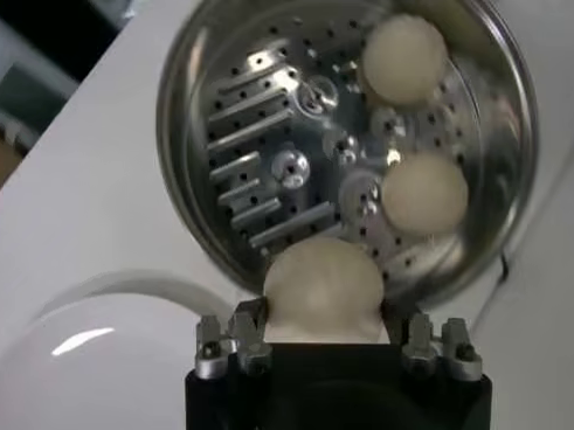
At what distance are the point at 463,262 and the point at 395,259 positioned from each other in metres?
0.065

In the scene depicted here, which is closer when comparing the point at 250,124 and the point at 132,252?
the point at 250,124

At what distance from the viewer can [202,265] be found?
48.7cm

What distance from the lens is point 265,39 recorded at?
1.177 ft

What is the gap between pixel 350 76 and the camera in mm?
360

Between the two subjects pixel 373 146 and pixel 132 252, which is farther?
pixel 132 252

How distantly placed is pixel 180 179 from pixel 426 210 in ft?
0.659

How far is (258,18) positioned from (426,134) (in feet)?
0.627

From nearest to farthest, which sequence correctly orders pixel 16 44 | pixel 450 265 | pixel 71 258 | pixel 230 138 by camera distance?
pixel 450 265
pixel 230 138
pixel 71 258
pixel 16 44

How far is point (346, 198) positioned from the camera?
0.354 metres

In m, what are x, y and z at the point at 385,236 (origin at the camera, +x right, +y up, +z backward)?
(0.092, -0.020, -0.351)

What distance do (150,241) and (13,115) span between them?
2.547ft

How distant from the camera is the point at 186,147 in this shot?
33.6 cm

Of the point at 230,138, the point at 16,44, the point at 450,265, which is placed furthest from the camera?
the point at 16,44

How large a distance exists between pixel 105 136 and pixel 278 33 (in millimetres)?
267

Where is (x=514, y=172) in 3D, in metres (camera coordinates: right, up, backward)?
(0.183, 0.034, -0.296)

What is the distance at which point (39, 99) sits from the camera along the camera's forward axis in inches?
39.10

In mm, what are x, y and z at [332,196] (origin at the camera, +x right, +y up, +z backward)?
(43, 17, -354)

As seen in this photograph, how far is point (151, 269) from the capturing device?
1.586 feet

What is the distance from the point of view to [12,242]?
478 millimetres

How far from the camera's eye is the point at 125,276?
18.95 inches

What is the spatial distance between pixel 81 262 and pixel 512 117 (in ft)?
1.612

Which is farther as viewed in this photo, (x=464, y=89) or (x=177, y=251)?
(x=177, y=251)
